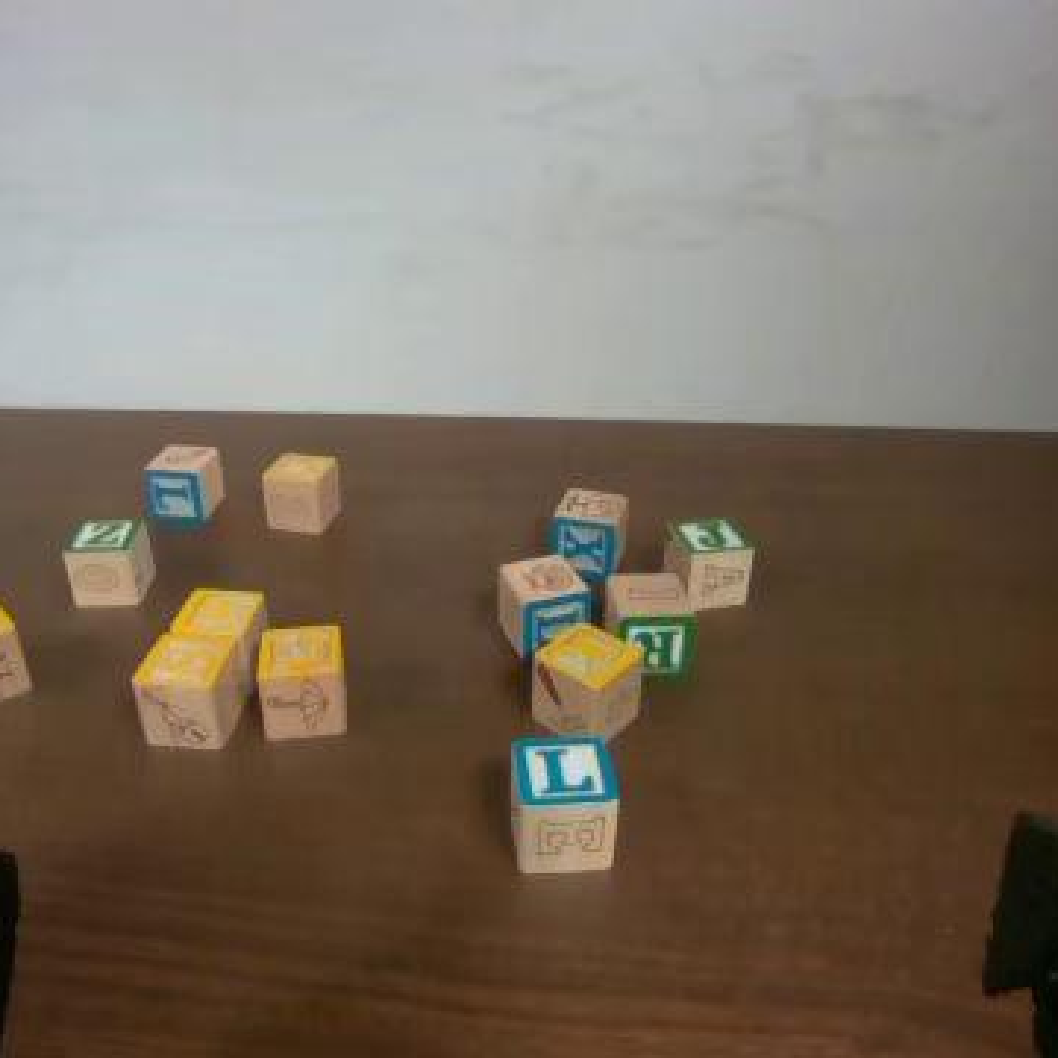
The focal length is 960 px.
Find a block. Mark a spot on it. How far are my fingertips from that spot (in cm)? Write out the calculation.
Where the fingertips would meet: at (453, 876), depth ≈ 9.5 cm
Block: at (565, 789), depth ≈ 29.7 cm
Ahead = object depth - fingertip depth = 29.7 - 9.5 = 20.2 cm
Right of the fingertips ≈ 3.4 cm
Down from the fingertips ≈ 4.7 cm
Total distance = √(ahead² + right² + down²) = √(20.2² + 3.4² + 4.7²) = 21.0 cm
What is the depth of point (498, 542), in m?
0.49
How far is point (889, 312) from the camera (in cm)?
58.8
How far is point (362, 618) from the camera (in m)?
0.43
